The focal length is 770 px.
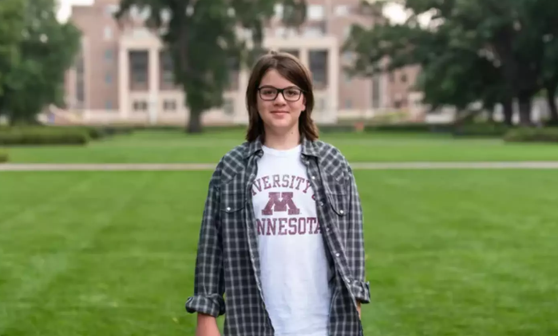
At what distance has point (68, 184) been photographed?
16.9 meters

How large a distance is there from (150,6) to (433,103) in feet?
71.3

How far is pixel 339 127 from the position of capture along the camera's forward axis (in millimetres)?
59335

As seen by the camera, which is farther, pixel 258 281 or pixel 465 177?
pixel 465 177

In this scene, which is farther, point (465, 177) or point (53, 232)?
point (465, 177)

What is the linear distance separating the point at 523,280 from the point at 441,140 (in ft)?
110

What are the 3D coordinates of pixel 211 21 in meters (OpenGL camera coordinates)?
(-4.43, 9.58, -50.72)

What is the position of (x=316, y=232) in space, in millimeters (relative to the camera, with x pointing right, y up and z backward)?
(131, -226, -2717)

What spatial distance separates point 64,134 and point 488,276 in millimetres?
29649

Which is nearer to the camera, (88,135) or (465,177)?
(465,177)

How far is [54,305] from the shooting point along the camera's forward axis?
6.66 meters

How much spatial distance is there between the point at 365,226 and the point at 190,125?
44446 mm

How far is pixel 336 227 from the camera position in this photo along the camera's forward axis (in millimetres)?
2715

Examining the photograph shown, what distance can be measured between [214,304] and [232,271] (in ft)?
0.46

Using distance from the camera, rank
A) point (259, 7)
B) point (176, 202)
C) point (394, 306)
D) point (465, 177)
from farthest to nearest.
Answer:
point (259, 7) → point (465, 177) → point (176, 202) → point (394, 306)

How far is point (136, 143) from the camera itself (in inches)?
1548

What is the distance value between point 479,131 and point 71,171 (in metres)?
29.9

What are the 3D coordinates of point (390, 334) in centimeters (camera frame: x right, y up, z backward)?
(84, -126, -585)

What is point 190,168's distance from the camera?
20757 mm

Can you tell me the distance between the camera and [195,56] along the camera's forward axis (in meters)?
52.0

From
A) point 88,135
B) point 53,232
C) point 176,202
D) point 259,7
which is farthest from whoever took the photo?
point 259,7

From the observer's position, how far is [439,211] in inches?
488

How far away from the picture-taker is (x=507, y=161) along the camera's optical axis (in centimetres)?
2320
